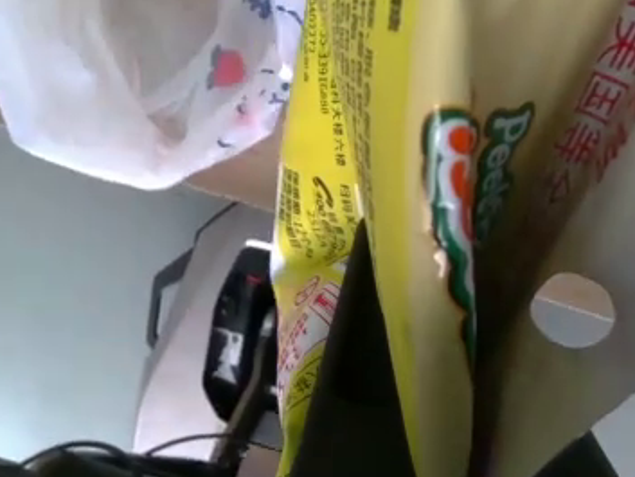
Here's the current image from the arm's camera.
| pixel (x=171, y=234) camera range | 49 inches. |
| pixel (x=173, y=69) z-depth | 16 inches. |
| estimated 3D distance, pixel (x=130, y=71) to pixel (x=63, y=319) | 41 inches. |
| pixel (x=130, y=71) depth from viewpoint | 16 inches. |
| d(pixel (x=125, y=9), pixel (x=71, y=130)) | 4 inches. |
